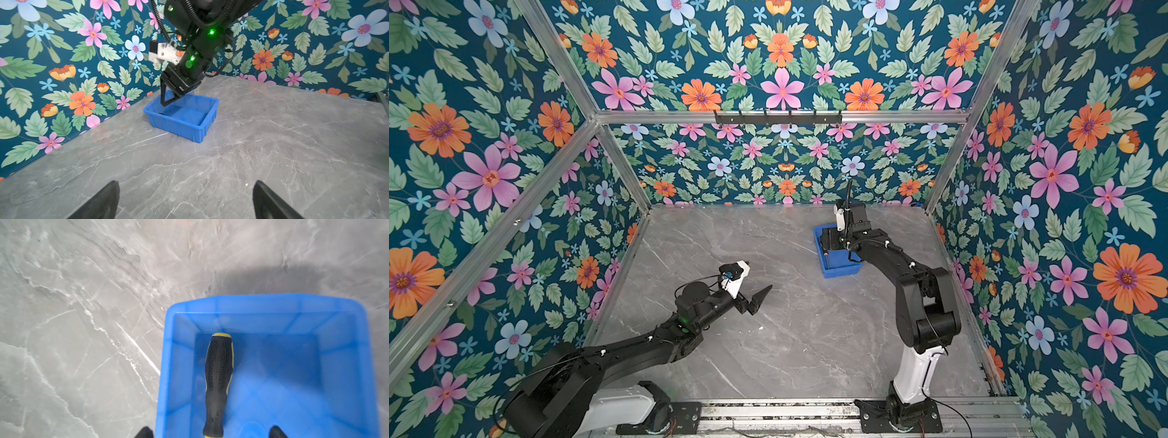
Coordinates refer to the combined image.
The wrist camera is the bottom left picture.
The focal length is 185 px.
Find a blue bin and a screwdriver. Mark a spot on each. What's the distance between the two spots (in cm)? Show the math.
Blue bin: at (261, 301), depth ≈ 13.0 cm
Screwdriver: at (218, 382), depth ≈ 15.6 cm
Gap in the image plane ≈ 6.6 cm
Depth gap = 15.6 − 13.0 = 2.6 cm
Straight-line distance = √(gap in the image plane² + depth gap²) = √(6.6² + 2.6²) = 7.1 cm
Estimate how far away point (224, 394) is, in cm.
15.8
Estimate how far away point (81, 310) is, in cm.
23.2
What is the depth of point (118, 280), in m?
0.231
